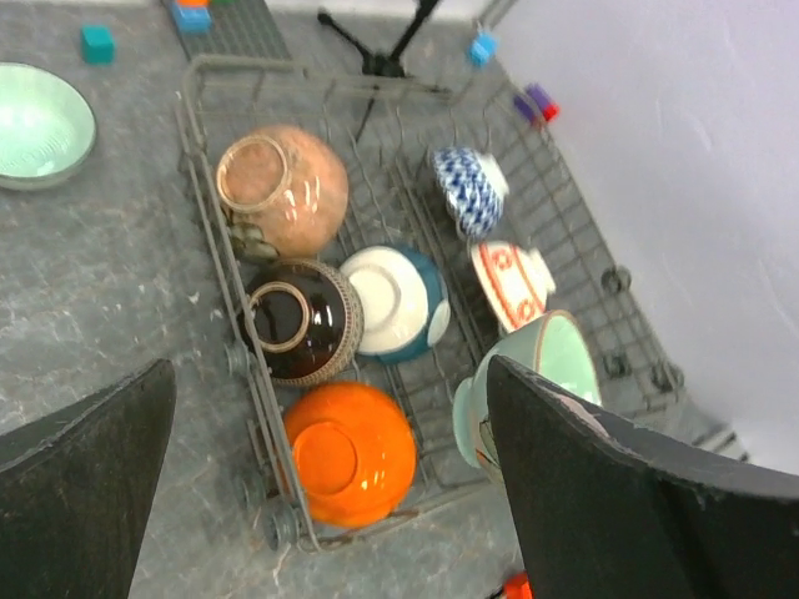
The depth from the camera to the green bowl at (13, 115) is forty-five centimetres.
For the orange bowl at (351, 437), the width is nine centimetres.
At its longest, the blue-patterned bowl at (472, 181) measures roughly ten centimetres.
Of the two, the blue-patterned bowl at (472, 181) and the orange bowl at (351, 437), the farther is the blue-patterned bowl.
